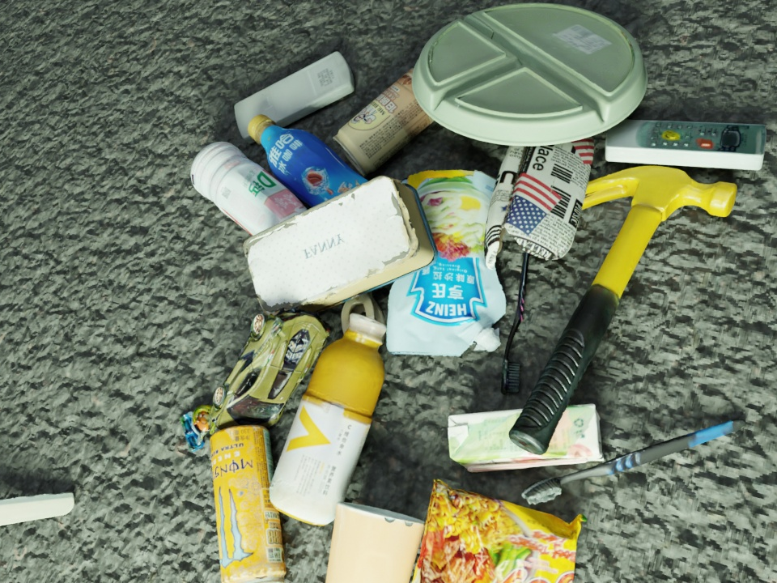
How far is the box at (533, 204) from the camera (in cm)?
68.7
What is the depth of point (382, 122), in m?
0.768
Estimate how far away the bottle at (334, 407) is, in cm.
67.9
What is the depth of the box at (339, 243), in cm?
69.6
